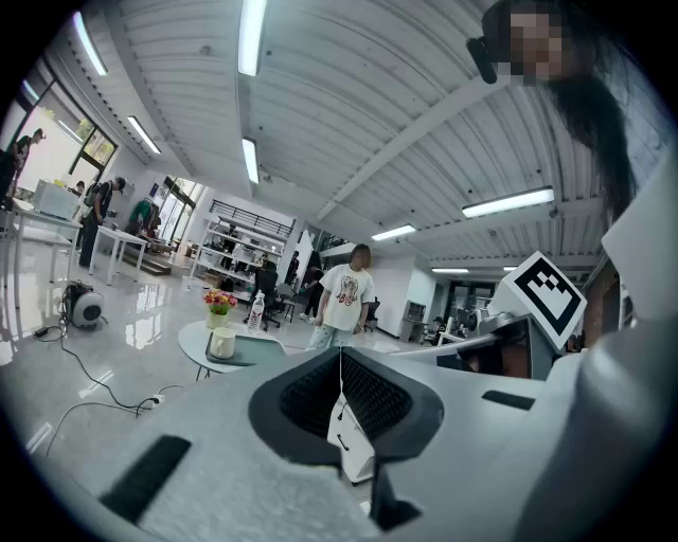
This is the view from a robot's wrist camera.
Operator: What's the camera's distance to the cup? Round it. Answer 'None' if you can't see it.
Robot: 0.4m from the camera.
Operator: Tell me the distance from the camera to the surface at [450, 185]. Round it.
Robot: Depth: 1.9m.
